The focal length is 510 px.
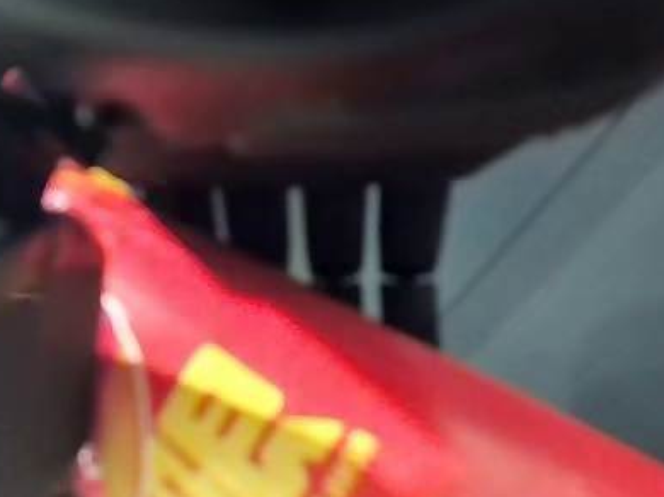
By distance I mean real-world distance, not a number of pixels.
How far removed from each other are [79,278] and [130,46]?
0.034 meters

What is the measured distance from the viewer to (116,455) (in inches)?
3.15

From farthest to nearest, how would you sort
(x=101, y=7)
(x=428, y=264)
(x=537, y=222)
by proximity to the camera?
(x=537, y=222), (x=428, y=264), (x=101, y=7)

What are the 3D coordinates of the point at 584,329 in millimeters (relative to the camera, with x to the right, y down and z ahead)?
(190, 61, 385)

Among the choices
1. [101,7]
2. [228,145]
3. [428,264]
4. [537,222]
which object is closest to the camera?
[101,7]

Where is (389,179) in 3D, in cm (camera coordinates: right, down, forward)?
(1.0, -1.1, 8.7)

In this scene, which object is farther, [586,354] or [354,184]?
[586,354]

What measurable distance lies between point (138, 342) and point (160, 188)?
0.090 ft

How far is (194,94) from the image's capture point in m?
0.063

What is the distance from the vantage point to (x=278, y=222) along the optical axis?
9.9 cm

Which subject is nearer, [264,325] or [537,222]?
[264,325]

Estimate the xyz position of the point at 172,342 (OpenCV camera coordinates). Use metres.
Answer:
(-0.025, 0.015, 0.081)

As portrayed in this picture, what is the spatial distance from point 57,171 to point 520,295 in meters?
0.382

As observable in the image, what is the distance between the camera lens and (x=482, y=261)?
0.407 meters

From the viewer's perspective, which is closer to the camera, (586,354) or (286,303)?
(286,303)

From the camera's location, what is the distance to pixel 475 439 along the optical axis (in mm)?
76

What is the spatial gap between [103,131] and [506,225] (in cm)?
36.4

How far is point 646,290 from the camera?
0.363 metres

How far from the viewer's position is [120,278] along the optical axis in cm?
8.3

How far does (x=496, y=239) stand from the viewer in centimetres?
39.9

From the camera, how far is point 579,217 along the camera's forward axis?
37.2 centimetres

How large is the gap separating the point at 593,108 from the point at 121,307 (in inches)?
2.92

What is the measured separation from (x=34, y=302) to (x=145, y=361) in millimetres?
20
